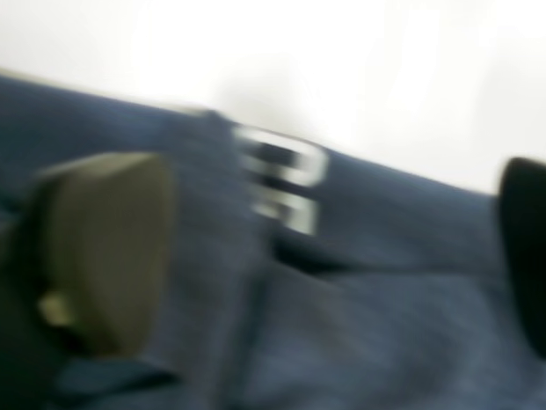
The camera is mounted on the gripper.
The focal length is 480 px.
[INFO] the spot at 338,98 z-depth (centimeters): 22.1
[INFO] camera range to the spot at 51,60 (centimeters): 23.1
[INFO] the spot at 455,51 depth (from camera) (centimeters): 21.8
[INFO] Euclidean the spot at 455,51–the spot at 302,110 (centimeters): 7.7
